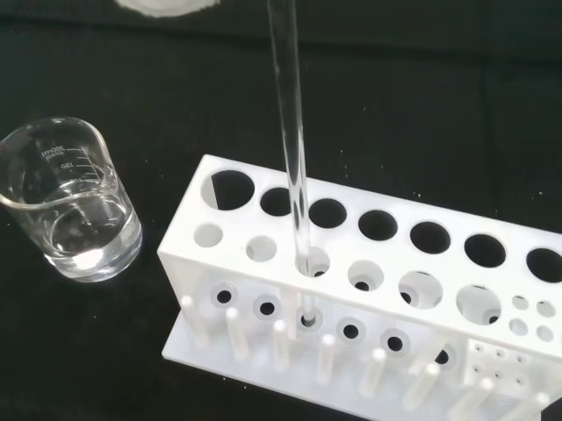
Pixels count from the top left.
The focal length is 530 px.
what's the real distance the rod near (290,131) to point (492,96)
approximately 32.5 cm

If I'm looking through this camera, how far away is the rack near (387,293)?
approximately 26.9 cm

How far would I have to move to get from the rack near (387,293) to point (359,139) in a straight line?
approximately 19.8 cm

